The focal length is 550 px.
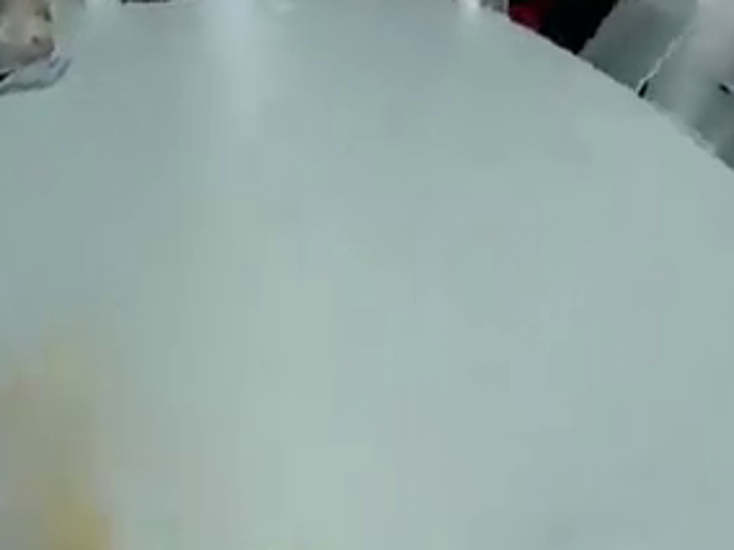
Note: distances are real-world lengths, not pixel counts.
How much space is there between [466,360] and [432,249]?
0.09m

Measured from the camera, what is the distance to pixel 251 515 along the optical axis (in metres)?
0.18

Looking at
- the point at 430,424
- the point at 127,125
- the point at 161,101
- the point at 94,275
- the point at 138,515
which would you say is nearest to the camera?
the point at 138,515

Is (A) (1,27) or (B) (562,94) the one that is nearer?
(A) (1,27)

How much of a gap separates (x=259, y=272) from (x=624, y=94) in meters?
0.84

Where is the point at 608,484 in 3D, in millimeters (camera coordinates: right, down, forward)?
(118, 91, 225)

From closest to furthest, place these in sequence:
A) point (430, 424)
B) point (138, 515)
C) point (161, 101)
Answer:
point (138, 515), point (430, 424), point (161, 101)

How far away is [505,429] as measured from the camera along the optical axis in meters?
0.24

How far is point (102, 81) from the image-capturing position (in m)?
0.53

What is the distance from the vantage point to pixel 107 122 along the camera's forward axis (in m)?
0.43

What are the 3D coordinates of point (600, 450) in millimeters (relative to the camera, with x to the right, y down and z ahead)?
(117, 79, 239)

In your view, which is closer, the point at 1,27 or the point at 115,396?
the point at 115,396

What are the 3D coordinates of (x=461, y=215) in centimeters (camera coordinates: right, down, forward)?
(6.7, -4.3, 38.3)

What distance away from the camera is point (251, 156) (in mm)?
404

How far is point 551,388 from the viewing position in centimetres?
26.5

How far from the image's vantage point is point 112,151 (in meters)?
0.39

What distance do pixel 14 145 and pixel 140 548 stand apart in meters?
0.38

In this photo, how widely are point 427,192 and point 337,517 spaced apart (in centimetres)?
26.5

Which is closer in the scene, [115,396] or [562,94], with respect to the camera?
[115,396]

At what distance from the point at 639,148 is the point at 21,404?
694 mm

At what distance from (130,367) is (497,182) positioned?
323mm

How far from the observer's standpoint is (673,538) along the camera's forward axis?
20.6cm

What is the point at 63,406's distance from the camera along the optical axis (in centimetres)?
20.2
